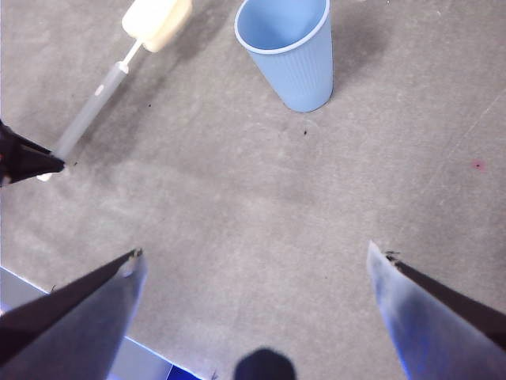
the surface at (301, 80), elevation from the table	0.060 m.
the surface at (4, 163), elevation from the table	0.117 m.
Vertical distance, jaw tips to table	0.193 m.
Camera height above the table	0.319 m.
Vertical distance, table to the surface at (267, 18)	0.081 m.
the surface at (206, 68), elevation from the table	0.000 m.
